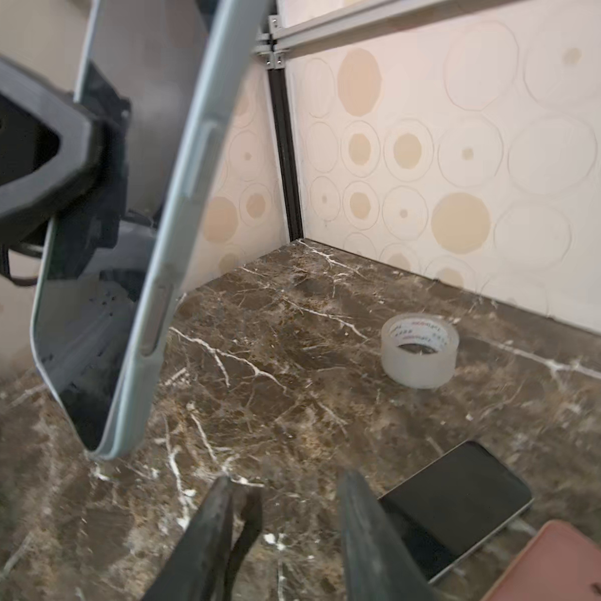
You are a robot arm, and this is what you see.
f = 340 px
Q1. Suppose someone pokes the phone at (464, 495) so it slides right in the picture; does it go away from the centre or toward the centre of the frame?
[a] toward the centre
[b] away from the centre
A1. [b]

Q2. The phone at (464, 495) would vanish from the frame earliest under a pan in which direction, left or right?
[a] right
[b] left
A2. [b]

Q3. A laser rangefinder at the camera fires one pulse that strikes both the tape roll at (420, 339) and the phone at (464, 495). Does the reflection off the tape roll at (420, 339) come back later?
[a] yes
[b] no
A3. [a]

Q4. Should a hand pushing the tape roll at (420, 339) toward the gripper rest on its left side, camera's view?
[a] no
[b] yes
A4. [a]

